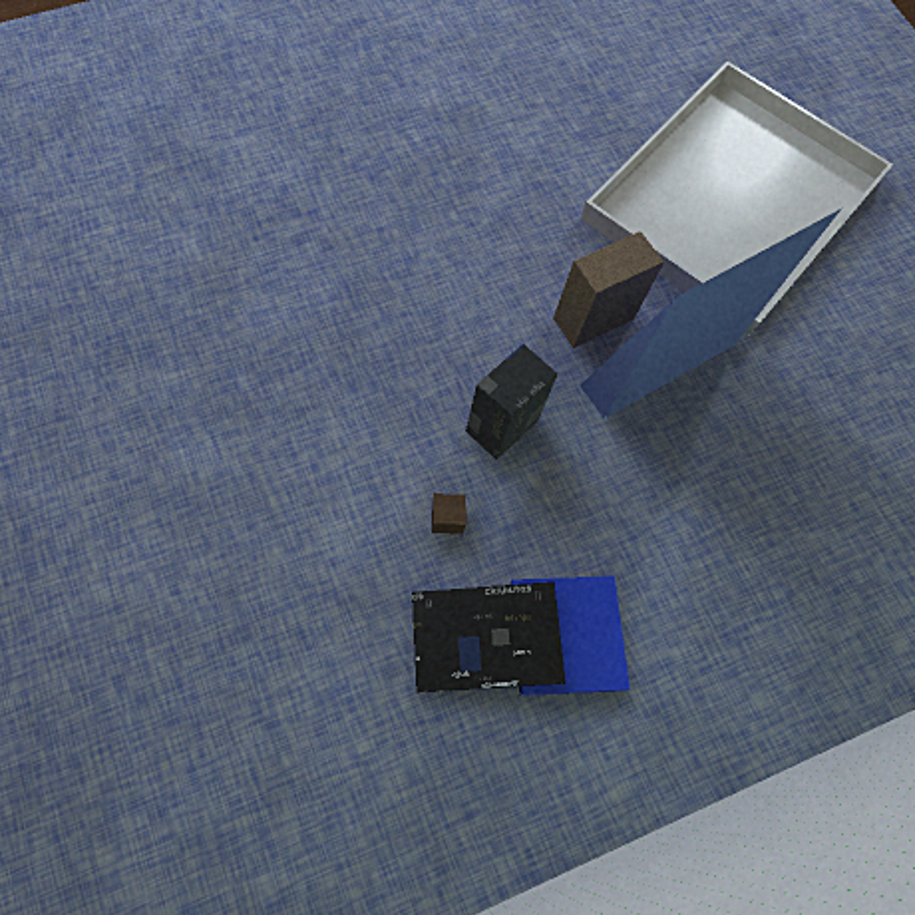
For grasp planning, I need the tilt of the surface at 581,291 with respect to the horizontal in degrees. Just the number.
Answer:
89
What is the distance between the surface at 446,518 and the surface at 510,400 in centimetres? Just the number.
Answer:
11
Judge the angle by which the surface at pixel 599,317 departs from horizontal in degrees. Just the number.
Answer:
90
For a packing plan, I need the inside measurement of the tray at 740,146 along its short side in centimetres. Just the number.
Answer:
20
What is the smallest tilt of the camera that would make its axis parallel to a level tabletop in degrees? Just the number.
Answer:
67
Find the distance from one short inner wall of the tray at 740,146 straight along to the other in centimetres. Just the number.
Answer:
25
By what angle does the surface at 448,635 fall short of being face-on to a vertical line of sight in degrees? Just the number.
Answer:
9
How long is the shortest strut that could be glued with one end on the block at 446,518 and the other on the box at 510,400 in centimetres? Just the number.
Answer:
5
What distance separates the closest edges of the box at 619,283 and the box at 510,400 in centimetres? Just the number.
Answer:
8
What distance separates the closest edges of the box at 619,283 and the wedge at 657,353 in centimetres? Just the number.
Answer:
3
